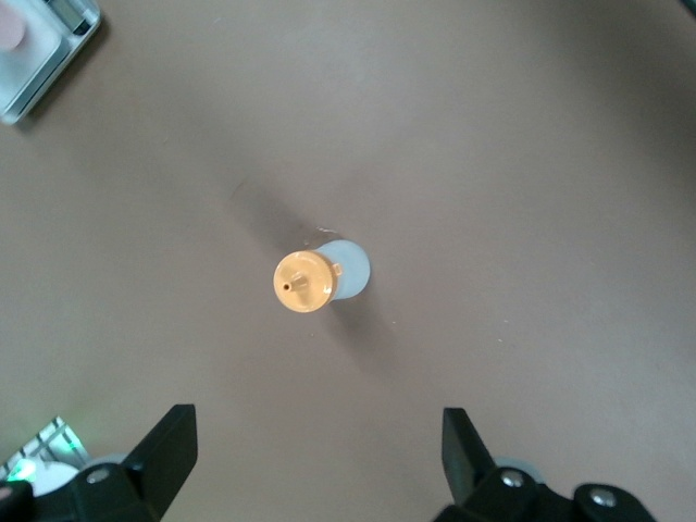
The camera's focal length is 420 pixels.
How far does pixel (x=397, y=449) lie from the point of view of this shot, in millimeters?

515 mm

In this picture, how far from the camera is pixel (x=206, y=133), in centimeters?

53.9 cm

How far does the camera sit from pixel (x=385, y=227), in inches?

19.8 in

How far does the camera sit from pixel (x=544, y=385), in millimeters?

478 mm

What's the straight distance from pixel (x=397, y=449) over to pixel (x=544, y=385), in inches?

7.5 in

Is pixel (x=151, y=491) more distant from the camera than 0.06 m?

Yep

